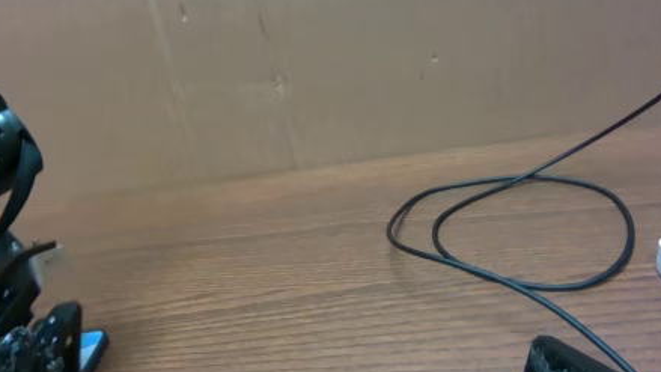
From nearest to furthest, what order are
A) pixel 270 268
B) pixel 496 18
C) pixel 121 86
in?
pixel 270 268, pixel 496 18, pixel 121 86

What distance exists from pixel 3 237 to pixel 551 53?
555mm

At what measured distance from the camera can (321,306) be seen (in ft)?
1.29

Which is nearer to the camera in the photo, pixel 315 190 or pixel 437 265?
pixel 437 265

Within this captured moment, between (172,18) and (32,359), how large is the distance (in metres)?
0.58

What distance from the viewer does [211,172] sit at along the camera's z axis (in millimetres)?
676

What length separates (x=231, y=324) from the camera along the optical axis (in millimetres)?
396

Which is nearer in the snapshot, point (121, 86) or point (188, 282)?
point (188, 282)

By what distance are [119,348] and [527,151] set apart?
1.510ft

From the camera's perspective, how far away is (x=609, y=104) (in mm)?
562

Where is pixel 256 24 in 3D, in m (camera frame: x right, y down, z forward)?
(-0.090, -0.195, 0.583)

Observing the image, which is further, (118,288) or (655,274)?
(118,288)

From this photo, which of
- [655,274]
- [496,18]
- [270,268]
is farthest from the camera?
[496,18]

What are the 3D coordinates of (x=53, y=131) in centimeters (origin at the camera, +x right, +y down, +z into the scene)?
(-41.1, -8.0, 69.0)

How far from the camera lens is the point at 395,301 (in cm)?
38.2

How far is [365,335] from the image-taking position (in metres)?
0.36

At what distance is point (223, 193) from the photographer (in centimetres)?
63.3

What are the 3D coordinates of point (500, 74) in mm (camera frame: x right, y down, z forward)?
(190, -126, 565)

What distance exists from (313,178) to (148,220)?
0.22m

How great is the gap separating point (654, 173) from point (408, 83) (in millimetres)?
258

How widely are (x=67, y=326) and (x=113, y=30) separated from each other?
0.43 metres

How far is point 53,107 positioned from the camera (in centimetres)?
67.3

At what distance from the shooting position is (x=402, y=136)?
0.61 metres
